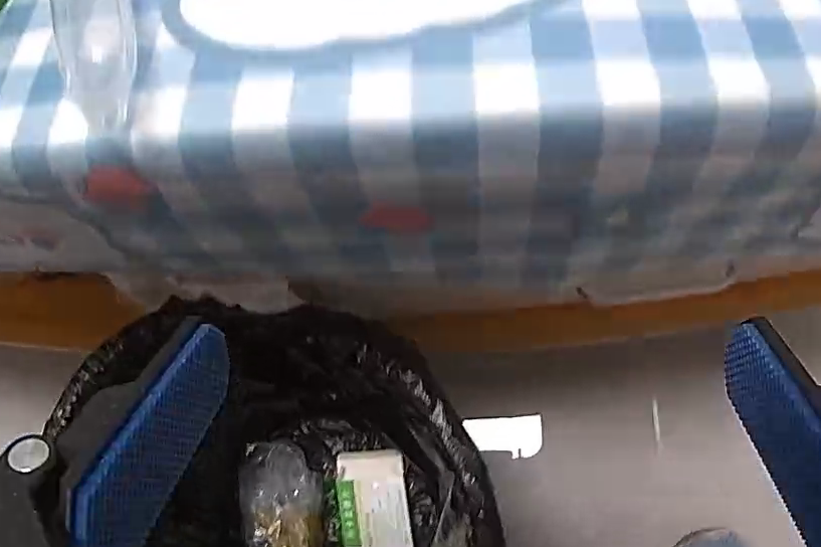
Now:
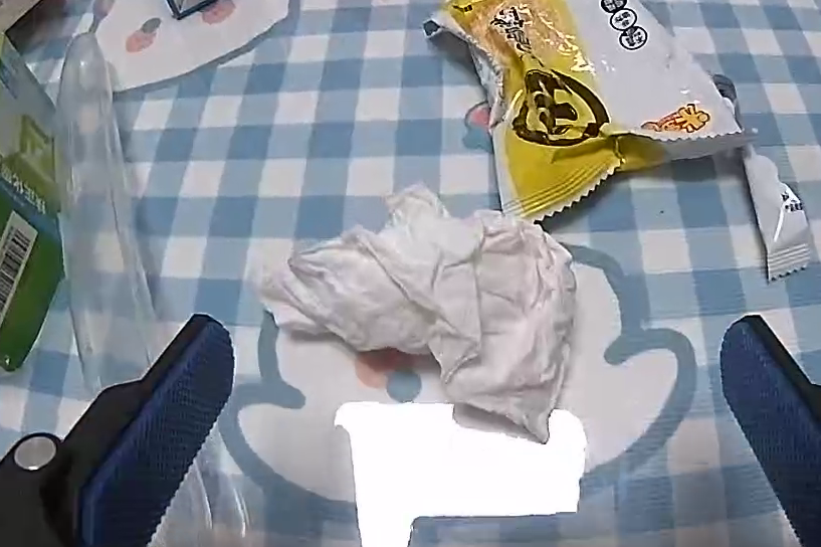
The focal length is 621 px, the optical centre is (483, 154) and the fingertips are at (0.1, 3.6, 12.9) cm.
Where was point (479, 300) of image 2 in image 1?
out of view
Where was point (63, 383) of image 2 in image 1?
[29, 22]
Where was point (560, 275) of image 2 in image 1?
out of view
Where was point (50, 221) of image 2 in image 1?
out of view
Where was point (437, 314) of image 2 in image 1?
out of view
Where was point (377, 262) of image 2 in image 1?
out of view
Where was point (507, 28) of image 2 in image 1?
out of view
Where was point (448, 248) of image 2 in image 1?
out of view
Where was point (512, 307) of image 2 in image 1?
out of view
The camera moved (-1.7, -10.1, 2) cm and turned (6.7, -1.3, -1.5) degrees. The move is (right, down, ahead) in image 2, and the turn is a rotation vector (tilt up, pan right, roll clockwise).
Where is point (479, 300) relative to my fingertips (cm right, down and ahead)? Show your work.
Match in image 1: out of view, so can't triangulate
Depth ≈ 13.8 cm
Right of the camera = (x - centre x) · depth / focal length = (479 - 483) · 13.8 / 621 = -0.1 cm
Down from the camera = (y - centre y) · depth / focal length = (300 - 154) · 13.8 / 621 = 3.2 cm
From the fingertips = (right, down, depth) - fingertips = (-0.1, 3.2, 13.8) - (0.1, 3.6, 12.9) = (-0.2, -0.4, 0.9) cm
Between the fingers? maybe
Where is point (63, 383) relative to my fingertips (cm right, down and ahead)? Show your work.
Match in image 1: (29, 22)
Lens distortion: too large to triangulate
Depth ≈ 15.3 cm
Right of the camera ≈ -13.2 cm
Down from the camera ≈ 7.2 cm
From the fingertips = (right, down, depth) - fingertips = (-13.2, 7.2, 15.3) - (0.1, 3.6, 12.9) = (-13.3, 3.6, 2.4) cm
Between the fingers? no
